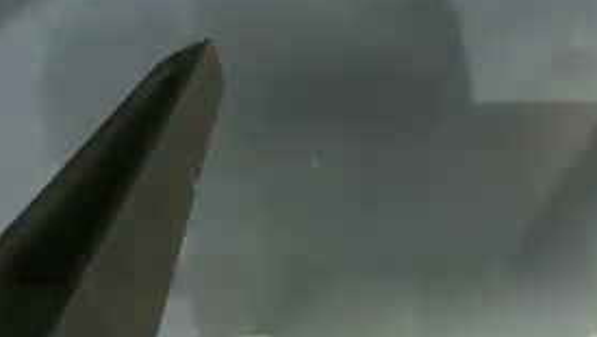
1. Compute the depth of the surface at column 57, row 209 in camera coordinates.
9.5 centimetres.
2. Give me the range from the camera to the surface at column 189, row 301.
16.1 centimetres.
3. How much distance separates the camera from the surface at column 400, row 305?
15.4 centimetres.
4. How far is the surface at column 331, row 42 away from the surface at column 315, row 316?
5.8 centimetres.
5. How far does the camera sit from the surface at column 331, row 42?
15.6 centimetres.
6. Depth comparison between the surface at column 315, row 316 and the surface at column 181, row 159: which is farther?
The surface at column 315, row 316.
